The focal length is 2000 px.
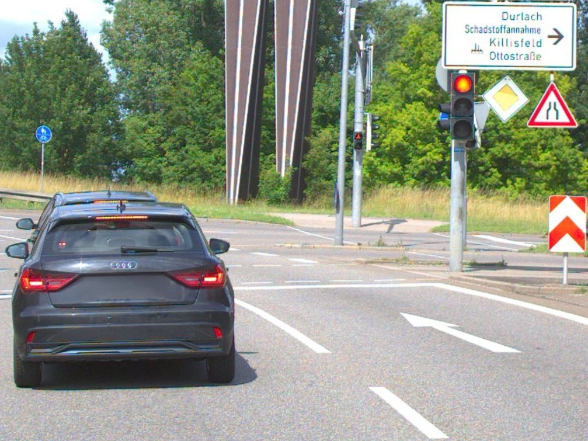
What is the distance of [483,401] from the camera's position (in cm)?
1448

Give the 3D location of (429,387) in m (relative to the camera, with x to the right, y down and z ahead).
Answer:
(1.04, 1.27, 15.36)

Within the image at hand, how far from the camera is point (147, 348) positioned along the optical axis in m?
14.9

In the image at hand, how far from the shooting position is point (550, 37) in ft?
109

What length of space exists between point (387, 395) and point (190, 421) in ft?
6.92

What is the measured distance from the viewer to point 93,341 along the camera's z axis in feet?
48.8

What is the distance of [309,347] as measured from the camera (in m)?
18.8

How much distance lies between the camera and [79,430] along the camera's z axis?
1283 centimetres

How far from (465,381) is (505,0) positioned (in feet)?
60.2

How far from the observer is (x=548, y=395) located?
14861mm

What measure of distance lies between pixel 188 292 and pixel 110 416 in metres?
1.73

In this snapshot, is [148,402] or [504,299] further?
[504,299]

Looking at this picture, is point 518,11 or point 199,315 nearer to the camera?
point 199,315

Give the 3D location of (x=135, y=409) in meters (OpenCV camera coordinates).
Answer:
(-1.10, 1.31, 13.97)

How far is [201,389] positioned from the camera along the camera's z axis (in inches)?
601

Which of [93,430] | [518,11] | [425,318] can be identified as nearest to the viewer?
[93,430]

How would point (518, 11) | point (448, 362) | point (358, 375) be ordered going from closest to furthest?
point (358, 375), point (448, 362), point (518, 11)

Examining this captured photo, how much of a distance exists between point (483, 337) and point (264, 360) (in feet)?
10.3

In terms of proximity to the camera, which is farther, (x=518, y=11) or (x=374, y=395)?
(x=518, y=11)

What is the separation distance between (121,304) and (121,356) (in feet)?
1.29

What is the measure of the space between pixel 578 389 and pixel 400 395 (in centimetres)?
145

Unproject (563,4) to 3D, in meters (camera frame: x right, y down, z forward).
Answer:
(4.47, -3.55, 33.30)

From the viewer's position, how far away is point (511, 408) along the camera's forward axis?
14.1 metres
